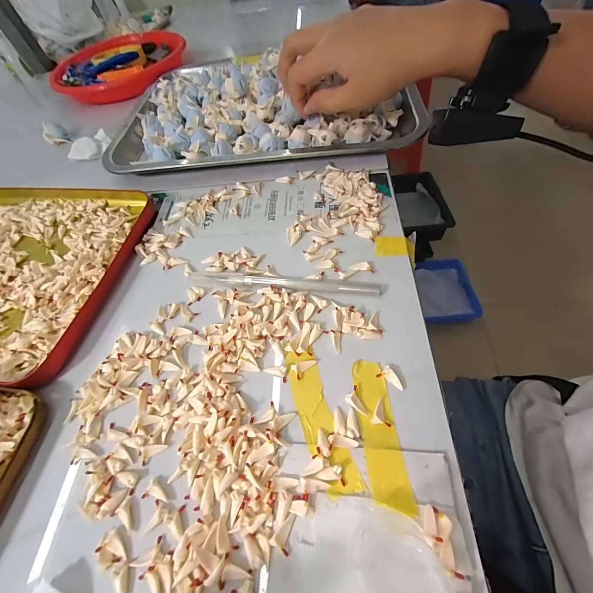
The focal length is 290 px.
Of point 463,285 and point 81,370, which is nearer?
point 81,370

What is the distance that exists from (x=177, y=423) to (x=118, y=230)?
0.649ft

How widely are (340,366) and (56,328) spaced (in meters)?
0.222

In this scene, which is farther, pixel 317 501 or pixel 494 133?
pixel 494 133

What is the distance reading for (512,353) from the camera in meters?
0.918

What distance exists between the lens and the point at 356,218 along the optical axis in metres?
0.255

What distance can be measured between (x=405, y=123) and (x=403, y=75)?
0.299 feet

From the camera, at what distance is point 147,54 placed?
0.517 metres

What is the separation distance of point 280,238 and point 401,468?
0.622ft

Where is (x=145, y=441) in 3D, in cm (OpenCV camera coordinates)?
(-9.2, 8.8, 17.8)

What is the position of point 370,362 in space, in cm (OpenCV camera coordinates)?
(4.8, 4.3, 19.0)

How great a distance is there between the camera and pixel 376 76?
0.775 ft

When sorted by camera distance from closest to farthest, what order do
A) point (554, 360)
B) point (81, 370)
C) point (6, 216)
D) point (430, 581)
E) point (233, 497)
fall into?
point (430, 581) → point (233, 497) → point (81, 370) → point (6, 216) → point (554, 360)

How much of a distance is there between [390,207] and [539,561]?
0.302m

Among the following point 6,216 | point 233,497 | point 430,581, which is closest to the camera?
point 430,581

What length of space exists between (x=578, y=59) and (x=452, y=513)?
31.2 centimetres

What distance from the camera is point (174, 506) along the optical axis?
16.0 centimetres

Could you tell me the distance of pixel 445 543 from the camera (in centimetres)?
13.3

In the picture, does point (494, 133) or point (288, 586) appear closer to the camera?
point (288, 586)

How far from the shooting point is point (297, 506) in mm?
150

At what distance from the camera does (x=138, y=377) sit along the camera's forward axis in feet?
0.667

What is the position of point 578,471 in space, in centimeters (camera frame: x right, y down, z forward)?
(21.3, 13.2, 22.1)

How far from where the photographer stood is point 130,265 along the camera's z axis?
26.0 cm
